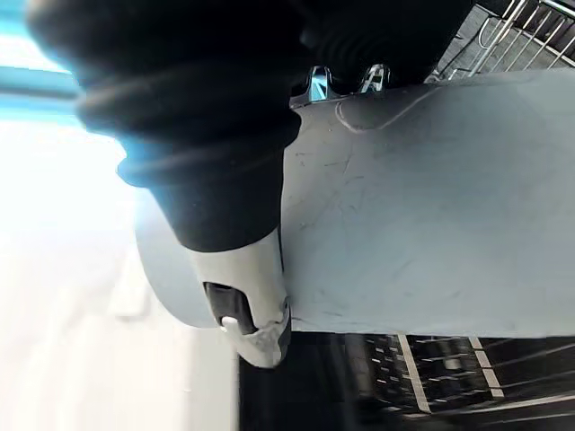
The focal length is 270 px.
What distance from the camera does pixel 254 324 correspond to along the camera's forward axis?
0.077 meters

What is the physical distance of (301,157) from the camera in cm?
8.2

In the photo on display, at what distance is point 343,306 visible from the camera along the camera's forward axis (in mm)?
89

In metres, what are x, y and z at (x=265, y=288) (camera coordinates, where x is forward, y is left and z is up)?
(0.076, 0.004, -0.017)

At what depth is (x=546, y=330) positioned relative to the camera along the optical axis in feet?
0.275

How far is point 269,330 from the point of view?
0.263 ft

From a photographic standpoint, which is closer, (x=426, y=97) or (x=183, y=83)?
(x=183, y=83)

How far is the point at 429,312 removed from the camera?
0.083m

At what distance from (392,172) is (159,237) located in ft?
0.273

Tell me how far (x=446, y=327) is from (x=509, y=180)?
0.048 m

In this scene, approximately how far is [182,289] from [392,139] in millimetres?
88

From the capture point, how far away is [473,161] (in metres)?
0.072

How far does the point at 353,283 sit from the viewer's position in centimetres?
8.5

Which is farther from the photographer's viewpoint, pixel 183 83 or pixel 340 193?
pixel 340 193

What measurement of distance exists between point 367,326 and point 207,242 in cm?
6.0

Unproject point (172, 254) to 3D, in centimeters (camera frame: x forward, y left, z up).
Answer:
(10.0, 4.0, -1.0)

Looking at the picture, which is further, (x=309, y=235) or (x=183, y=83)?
(x=309, y=235)

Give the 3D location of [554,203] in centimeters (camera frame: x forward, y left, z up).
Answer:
(7.2, -7.4, 0.6)

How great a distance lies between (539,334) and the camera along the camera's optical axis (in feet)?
0.280

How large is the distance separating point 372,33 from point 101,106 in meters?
0.066

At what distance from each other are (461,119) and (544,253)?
4.5 cm
